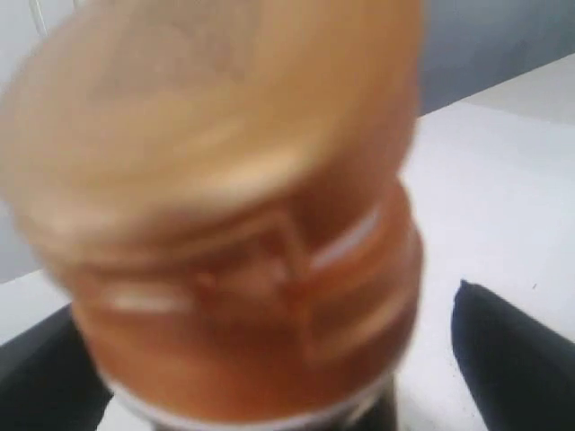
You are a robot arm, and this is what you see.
depth of pixel (461, 197)
Roughly is fine. Say it as you would aloud.
=> Fifty-one centimetres
Please compare pixel (453, 48) and pixel (532, 209) and say which is nearer to the camera.
=> Pixel (532, 209)
Which has the larger distance to the camera, pixel (482, 93) or pixel (536, 325)?
=> Pixel (482, 93)
Could you check if pixel (53, 358) is closer to the camera than 4 centimetres? True or false?
=> False
